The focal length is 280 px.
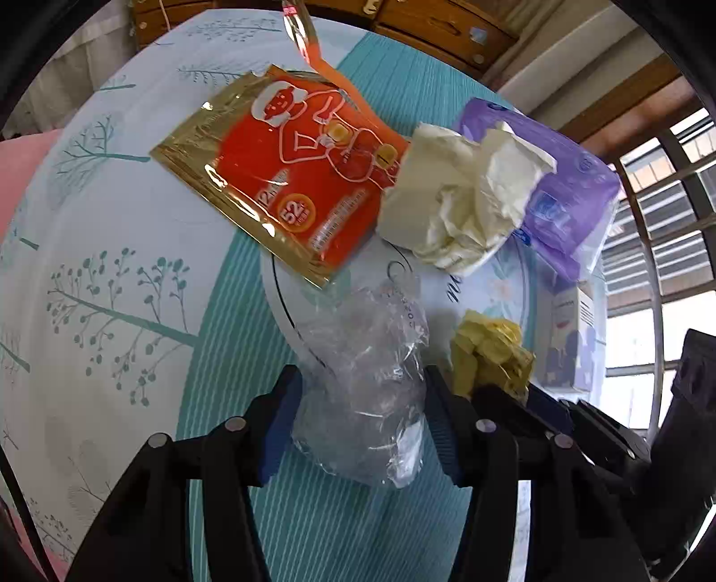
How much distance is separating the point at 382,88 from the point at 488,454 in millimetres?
270

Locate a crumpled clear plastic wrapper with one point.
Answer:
(366, 385)

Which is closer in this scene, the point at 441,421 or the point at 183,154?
the point at 441,421

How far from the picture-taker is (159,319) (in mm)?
116

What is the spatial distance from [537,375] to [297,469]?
18.9 cm

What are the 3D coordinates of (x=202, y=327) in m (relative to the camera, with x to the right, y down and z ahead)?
(-0.077, 0.012, 0.123)

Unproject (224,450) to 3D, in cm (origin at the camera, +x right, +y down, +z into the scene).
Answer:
(-3.7, 4.1, 6.3)

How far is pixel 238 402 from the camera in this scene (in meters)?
0.121

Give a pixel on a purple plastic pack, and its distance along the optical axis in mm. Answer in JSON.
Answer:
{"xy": [563, 179], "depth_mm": 142}

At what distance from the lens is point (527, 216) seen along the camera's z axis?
16.8 centimetres

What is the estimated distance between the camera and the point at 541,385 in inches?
7.22

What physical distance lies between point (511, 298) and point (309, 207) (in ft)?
0.516

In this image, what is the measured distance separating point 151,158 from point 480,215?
0.197 metres

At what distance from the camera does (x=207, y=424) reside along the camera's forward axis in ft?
0.374

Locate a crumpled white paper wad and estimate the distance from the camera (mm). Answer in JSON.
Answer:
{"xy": [461, 196], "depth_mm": 101}

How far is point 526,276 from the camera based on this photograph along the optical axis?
0.197 metres

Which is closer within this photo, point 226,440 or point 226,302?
point 226,440

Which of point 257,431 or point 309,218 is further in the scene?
point 309,218

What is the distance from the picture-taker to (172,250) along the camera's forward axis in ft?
0.404

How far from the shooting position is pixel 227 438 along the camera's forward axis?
0.220ft
